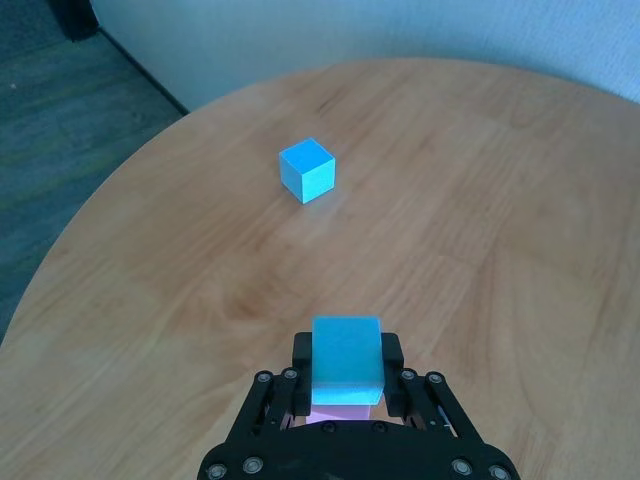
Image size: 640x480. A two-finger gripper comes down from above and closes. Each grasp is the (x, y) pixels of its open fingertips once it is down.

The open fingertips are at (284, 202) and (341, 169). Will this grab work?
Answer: Yes

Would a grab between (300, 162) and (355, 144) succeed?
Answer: No

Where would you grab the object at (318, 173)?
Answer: [[262, 195], [348, 162]]

